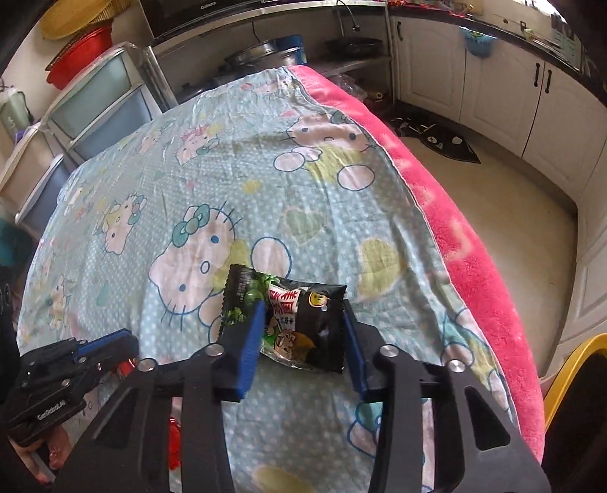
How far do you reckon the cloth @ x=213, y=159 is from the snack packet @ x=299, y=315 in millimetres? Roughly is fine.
212

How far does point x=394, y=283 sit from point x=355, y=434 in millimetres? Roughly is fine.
86

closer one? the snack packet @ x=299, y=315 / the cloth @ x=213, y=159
snack packet

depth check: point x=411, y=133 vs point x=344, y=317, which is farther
point x=411, y=133

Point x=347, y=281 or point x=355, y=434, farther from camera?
point x=347, y=281

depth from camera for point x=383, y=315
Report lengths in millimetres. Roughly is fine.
117

